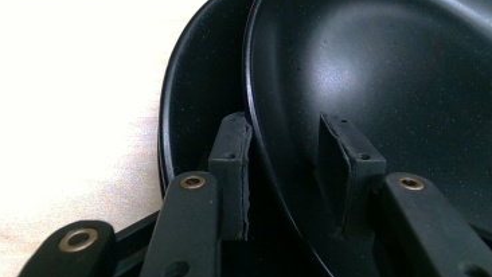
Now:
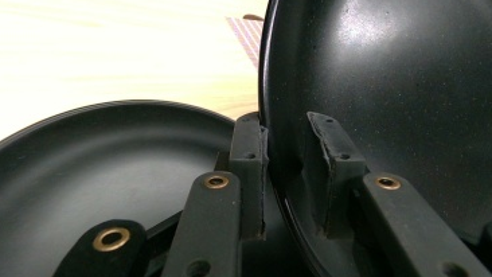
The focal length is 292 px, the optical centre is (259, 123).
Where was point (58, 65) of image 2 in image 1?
out of view
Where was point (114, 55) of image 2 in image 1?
out of view
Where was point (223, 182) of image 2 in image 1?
on the gripper
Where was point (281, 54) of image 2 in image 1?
moved
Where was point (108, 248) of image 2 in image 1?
on the gripper
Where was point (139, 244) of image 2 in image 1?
on the gripper
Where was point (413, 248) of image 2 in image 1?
on the gripper
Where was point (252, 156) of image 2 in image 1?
on the gripper
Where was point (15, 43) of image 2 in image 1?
out of view
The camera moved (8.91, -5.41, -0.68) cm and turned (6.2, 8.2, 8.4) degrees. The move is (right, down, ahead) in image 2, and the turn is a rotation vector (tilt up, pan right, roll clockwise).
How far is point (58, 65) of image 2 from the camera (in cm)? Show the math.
In image 1: out of view, so can't triangulate
Depth: about 23.7 cm
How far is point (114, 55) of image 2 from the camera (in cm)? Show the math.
In image 1: out of view, so can't triangulate
Depth: about 27.0 cm
